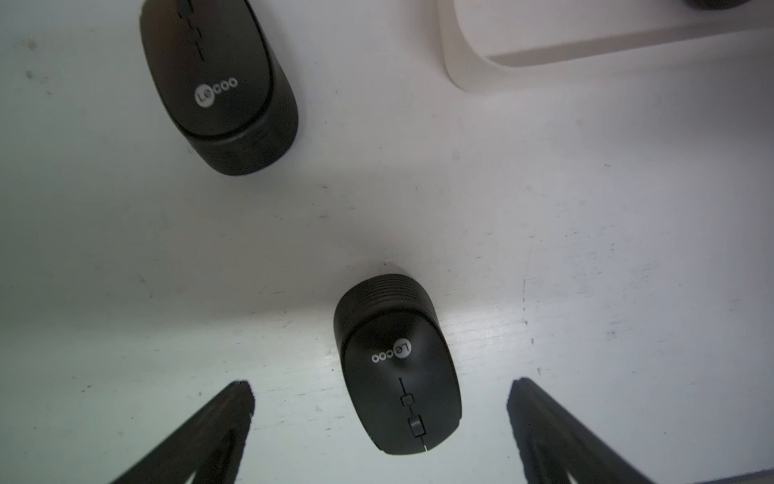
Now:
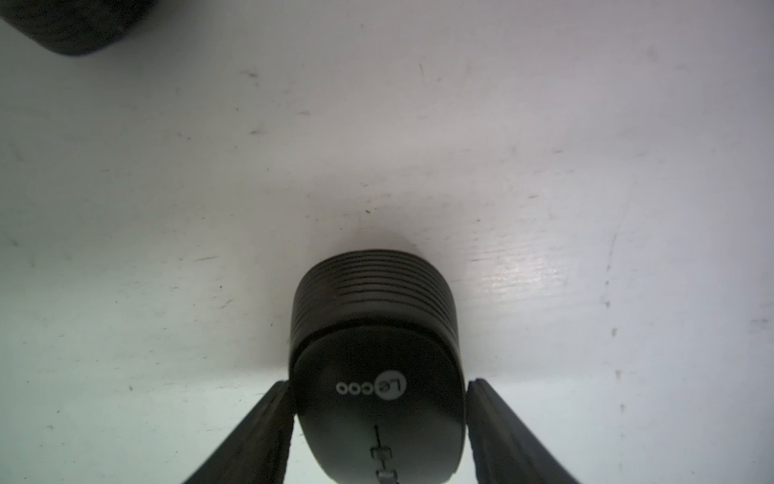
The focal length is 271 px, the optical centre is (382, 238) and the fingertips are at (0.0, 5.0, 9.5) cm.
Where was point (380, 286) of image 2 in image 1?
[390, 292]
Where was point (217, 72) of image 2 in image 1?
[304, 184]
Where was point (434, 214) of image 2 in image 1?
[423, 267]
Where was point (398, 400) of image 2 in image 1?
[408, 357]
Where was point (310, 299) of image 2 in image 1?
[346, 312]
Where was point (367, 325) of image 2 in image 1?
[385, 314]
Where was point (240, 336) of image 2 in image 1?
[293, 348]
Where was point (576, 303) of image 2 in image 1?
[508, 322]
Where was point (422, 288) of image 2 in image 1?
[414, 292]
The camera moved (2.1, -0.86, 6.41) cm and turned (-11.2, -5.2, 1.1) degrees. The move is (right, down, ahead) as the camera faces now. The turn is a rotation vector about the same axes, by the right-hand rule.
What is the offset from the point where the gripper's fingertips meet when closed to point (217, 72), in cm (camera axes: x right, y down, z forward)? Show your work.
In image 1: (304, 184)
Lens distortion: small
Without the rotation = (304, 184) rotated by (11.2, 5.2, -1.1) degrees = (325, 129)
Disparity in x = 325 - 217 = 108 px
Pixels from centre = 325 - 382 = -57 px
Depth = (focal length · move right - pixels from centre · move ahead) / disparity = (271 · 2.1 - (-57) · 6.41) / 108 = (569.1 - (-365.37)) / 108 = 934.47 / 108 = 8.7 cm
Right of the camera ≈ -5.3 cm
Down from the camera ≈ -5.0 cm
From the fingertips = (right, down, depth) - fingertips = (-5.3, -5.0, 8.7) - (0.0, 5.0, 9.5) = (-5.3, -10.0, -0.8) cm
Would closing now pinch that exact spot? no
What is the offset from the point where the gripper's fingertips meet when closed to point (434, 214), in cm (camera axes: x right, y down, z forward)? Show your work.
In image 1: (423, 267)
Lens distortion: small, but non-square pixels can throw off triangulation
Depth ≈ 9.4 cm
Right of the camera = (x - centre x) · depth / focal length = (434 - 382) · 9.4 / 271 = 1.8 cm
Down from the camera = (y - centre y) · depth / focal length = (214 - 238) · 9.4 / 271 = -0.8 cm
From the fingertips = (right, down, depth) - fingertips = (1.8, -0.8, 9.4) - (0.0, 5.0, 9.5) = (1.8, -5.8, -0.1) cm
Would closing now pinch that exact spot? no
